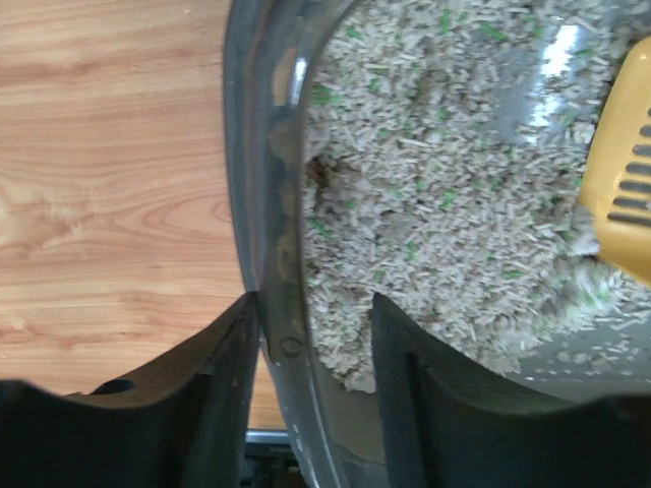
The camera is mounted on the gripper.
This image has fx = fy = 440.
Q: Estimate the camera's range to point (217, 431).
A: 74 millimeters.
Q: What's the range from the camera to point (468, 55)?
A: 193 millimeters.
Q: how far is point (217, 431) from point (353, 223) in real life
A: 149 millimeters.
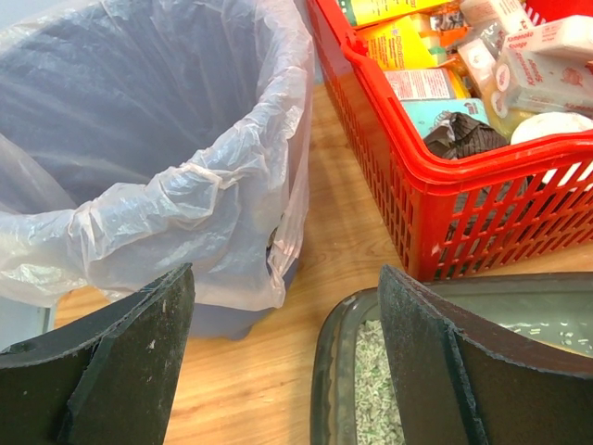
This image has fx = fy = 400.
Q: Estimate the camera's range to point (123, 282).
A: 210 millimeters.
Q: What's the range from the camera to point (382, 384)?
A: 387 millimeters.
Q: how far is point (308, 50) from point (382, 384) in real life
A: 306 millimeters.
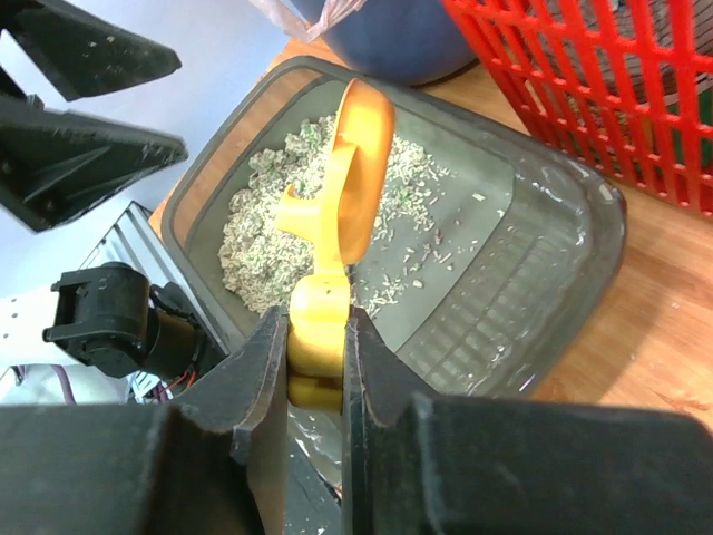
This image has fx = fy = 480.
Q: Estimate the camera's range to point (703, 310).
A: 300 millimeters.
Q: What's the range from the camera to point (697, 214)?
A: 307 millimeters.
Q: how far is point (96, 396) from point (496, 271) in real life
A: 496 millimeters.
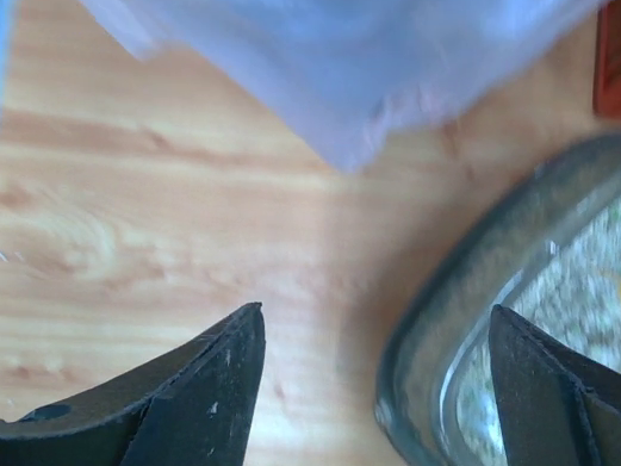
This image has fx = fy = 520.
Q: Estimate the camera's range to point (488, 203).
A: 367 millimeters.
Q: What's the range from the camera to point (177, 7)?
A: 141 millimeters.
Q: how far is point (556, 387) from point (255, 138) in real life
A: 319 millimeters.
